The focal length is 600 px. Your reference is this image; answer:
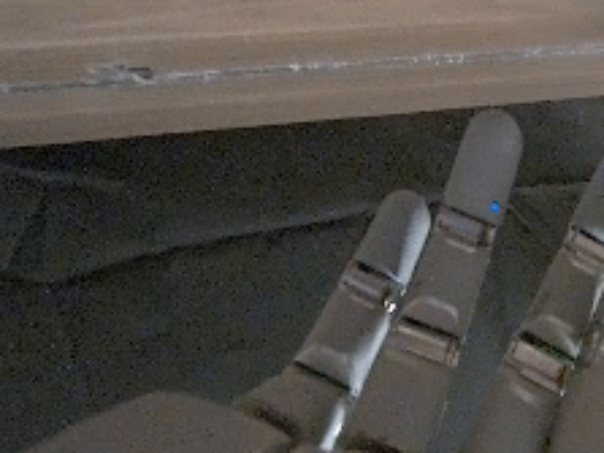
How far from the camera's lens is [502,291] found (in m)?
0.592

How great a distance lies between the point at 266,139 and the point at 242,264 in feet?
0.346

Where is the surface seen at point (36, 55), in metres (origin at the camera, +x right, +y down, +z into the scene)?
(-0.083, -0.050, 0.268)

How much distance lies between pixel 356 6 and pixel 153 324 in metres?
0.459

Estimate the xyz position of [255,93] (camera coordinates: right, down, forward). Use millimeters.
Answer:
(-20, -67, 391)

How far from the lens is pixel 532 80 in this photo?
40.5 centimetres

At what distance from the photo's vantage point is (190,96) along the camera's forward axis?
38.5 centimetres

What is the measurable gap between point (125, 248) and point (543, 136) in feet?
1.288

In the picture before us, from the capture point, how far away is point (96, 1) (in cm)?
20.2

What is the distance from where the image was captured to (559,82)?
1.399 ft

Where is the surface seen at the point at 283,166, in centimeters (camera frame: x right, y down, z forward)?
(-1.1, -4.7, 60.4)

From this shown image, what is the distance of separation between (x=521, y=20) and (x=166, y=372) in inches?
18.84

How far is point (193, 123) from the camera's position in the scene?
52.9cm

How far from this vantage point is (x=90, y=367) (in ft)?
2.070

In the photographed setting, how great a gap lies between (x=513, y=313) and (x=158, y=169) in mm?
340

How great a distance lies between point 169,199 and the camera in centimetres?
61.5

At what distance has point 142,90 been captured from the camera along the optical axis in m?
0.353
